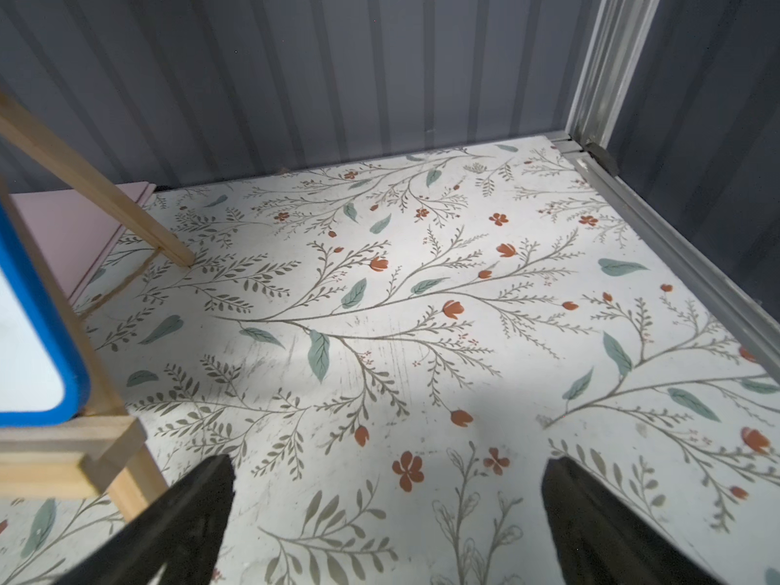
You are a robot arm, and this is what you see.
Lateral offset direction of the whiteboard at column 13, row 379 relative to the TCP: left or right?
left
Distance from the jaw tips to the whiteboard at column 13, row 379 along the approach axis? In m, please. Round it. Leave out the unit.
0.02
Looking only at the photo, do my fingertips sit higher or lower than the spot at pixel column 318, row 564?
higher
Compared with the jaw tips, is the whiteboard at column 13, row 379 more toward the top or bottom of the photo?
top
